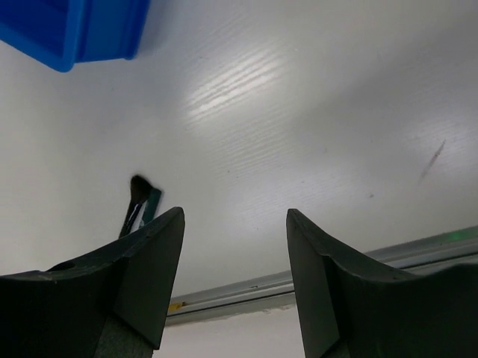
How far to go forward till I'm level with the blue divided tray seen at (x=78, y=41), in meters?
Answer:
Around 0.125 m
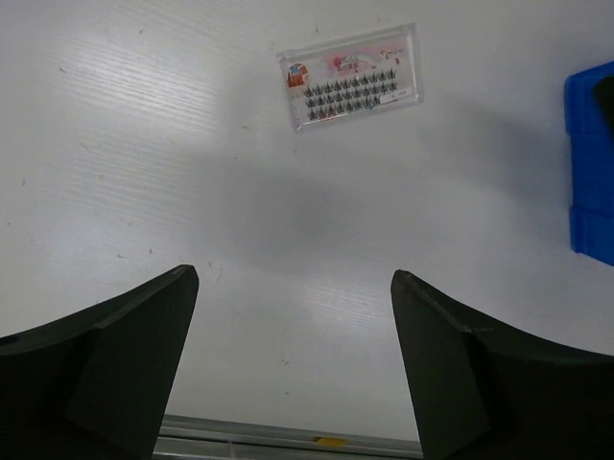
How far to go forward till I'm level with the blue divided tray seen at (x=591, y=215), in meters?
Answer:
Around 0.170 m
